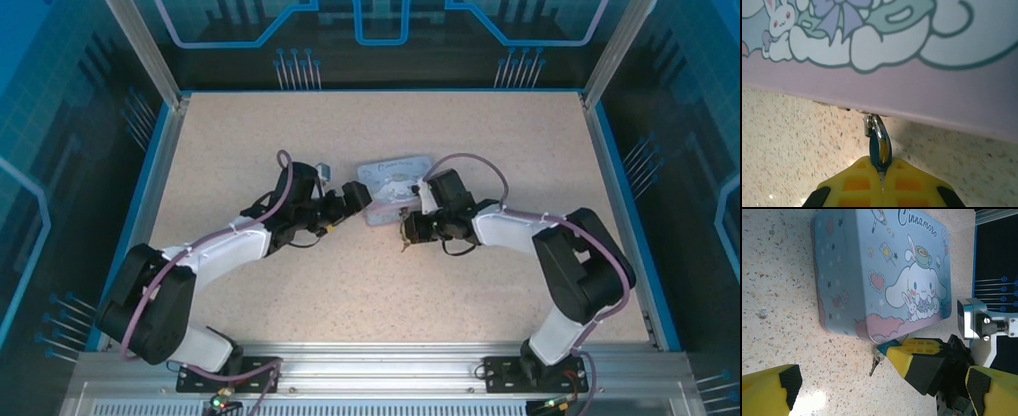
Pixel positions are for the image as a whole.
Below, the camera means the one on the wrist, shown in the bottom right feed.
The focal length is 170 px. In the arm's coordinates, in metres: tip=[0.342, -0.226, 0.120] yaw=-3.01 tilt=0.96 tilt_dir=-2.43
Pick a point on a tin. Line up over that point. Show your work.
Tin: pixel (867, 265)
Where the gripper would land: (798, 346)
Error right in the picture ≈ 0.019 m
Error up in the picture ≈ 0.070 m
Picture right, in the arm's axes = (cos(yaw), sin(yaw)) = (cos(-3.01), sin(-3.01)) = (-0.991, -0.131)
Picture up, in the arm's axes = (-sin(yaw), cos(yaw)) = (0.131, -0.991)
Move = error right × picture right + error up × picture up = 0.019 × (-0.991, -0.131) + 0.070 × (0.131, -0.991) = (-0.010, -0.072) m
New position = tip + move = (0.342, -0.226) + (-0.010, -0.072) = (0.332, -0.298) m
Length of the move = √((-0.010)² + (-0.072)²) = 0.073 m
Lined up before moving (within 0.02 m)? 0.073 ≥ 0.02, so no
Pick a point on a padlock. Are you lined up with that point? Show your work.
Padlock: pixel (882, 347)
Where the gripper would land: (798, 346)
Error right in the picture ≈ 0.104 m
Error up in the picture ≈ -0.016 m
Picture right, in the arm's axes = (cos(yaw), sin(yaw)) = (cos(-3.01), sin(-3.01)) = (-0.991, -0.131)
Picture up, in the arm's axes = (-sin(yaw), cos(yaw)) = (0.131, -0.991)
Move = error right × picture right + error up × picture up = 0.104 × (-0.991, -0.131) + (-0.016) × (0.131, -0.991) = (-0.105, 0.002) m
New position = tip + move = (0.342, -0.226) + (-0.105, 0.002) = (0.237, -0.224) m
Length of the move = √((-0.105)² + 0.002²) = 0.105 m
Lined up (within 0.02 m)? 0.105 ≥ 0.02, so no
